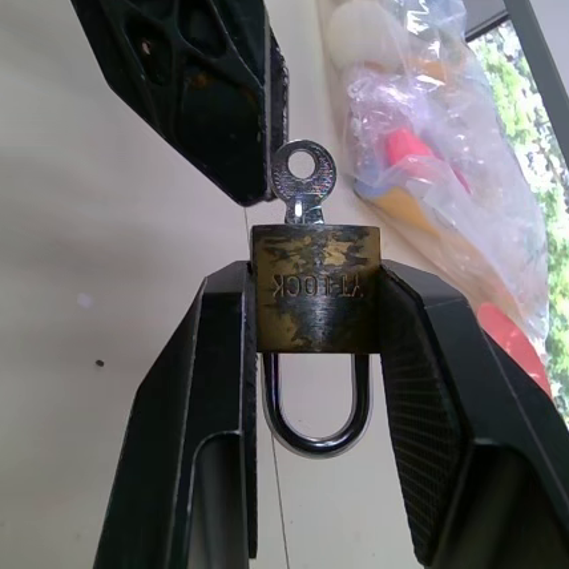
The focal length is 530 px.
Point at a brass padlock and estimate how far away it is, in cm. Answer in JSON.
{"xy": [315, 270], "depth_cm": 9.4}
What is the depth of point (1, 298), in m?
0.179
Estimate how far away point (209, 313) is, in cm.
7.9
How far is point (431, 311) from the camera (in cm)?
7.1
